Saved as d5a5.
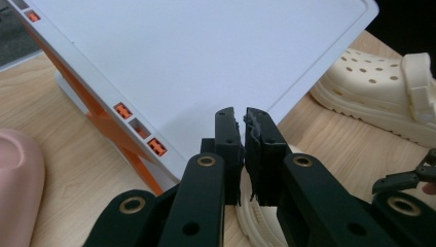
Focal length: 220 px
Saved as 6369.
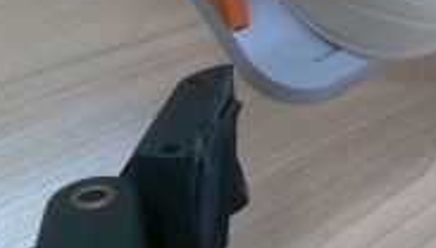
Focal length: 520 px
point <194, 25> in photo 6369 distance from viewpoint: 182 millimetres
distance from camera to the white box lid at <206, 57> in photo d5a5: 142 millimetres
